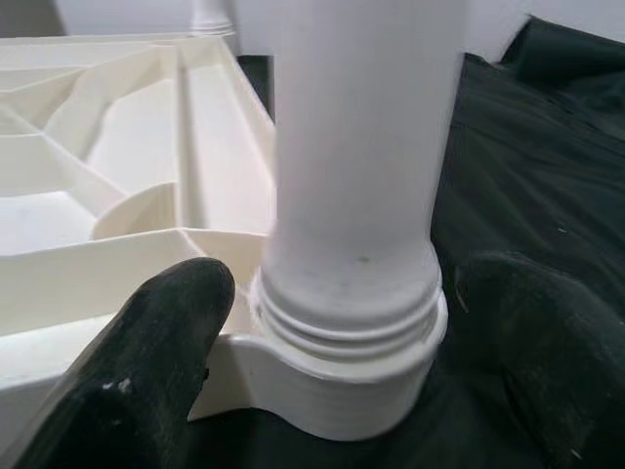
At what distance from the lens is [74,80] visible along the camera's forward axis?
0.282 metres

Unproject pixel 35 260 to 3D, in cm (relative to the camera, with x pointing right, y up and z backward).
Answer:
(-7.6, -0.9, -10.7)

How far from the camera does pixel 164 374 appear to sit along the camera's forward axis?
63mm

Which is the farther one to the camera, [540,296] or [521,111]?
[521,111]

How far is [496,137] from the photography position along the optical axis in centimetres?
25.9

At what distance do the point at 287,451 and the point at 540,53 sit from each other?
0.417m

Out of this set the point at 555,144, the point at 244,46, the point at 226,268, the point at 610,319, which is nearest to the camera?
the point at 610,319

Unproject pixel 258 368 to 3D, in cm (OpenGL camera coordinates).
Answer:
(-1.3, -3.4, -9.5)

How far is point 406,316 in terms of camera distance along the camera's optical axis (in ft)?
0.286

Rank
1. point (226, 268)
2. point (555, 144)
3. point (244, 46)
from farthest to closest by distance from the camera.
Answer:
1. point (244, 46)
2. point (555, 144)
3. point (226, 268)

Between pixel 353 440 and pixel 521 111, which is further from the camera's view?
pixel 521 111

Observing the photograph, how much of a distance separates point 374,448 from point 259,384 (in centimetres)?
3.1

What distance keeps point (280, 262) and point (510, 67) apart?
41.3cm

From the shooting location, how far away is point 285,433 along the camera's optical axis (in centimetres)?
9.6

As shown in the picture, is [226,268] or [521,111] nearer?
[226,268]

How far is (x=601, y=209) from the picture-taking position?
17.9 cm

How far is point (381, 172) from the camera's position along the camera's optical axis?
70mm

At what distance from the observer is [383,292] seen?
0.084 meters

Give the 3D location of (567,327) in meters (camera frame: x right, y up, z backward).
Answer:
(0.042, -0.017, -0.065)

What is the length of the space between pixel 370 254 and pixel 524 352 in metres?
0.034

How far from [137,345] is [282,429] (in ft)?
0.170

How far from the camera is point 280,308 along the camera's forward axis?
3.49 inches
